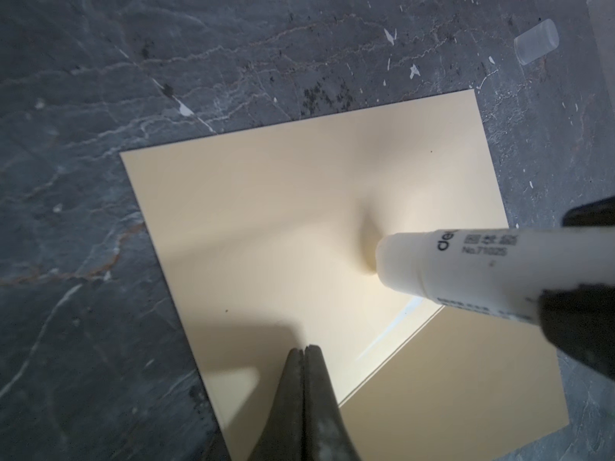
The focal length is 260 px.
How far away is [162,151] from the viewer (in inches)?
3.29

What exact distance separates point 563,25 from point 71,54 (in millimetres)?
520

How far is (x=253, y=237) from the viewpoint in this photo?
0.10 m

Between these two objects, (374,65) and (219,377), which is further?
(374,65)

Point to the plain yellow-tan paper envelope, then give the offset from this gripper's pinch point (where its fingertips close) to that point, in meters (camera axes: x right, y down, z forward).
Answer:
(276, 208), offset (-0.011, -0.055, 0.006)

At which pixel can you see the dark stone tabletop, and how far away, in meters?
[36, 160], 0.069 meters

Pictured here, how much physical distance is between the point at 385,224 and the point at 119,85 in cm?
11.9

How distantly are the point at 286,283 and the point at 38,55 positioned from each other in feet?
0.33

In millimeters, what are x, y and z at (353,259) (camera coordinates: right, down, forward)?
(21, 12, 119)

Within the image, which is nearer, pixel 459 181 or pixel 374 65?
pixel 374 65

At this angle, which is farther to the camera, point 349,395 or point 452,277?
point 349,395

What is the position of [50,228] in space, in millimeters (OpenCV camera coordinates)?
(-70, -1, 69)

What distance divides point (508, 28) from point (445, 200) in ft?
0.68

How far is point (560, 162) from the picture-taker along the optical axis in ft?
0.88

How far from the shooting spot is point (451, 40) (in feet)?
0.60

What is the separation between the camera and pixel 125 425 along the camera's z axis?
0.07 m

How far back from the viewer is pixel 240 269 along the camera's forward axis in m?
0.09

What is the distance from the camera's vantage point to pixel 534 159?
234 mm

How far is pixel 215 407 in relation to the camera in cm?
8.6
